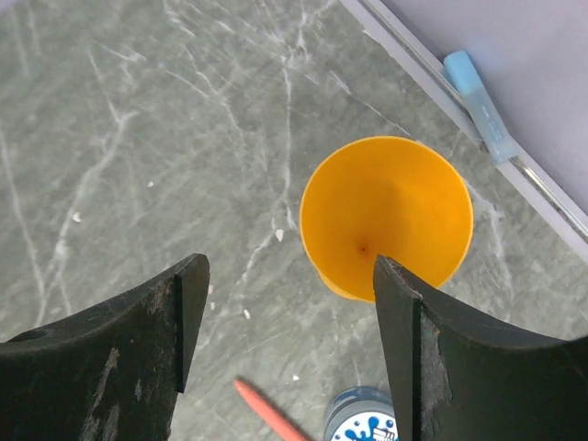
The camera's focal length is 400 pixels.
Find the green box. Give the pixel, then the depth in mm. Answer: no green box in this image
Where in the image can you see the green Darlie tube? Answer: not in this picture
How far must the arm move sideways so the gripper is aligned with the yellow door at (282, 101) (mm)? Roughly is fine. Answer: not visible
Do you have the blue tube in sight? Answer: yes
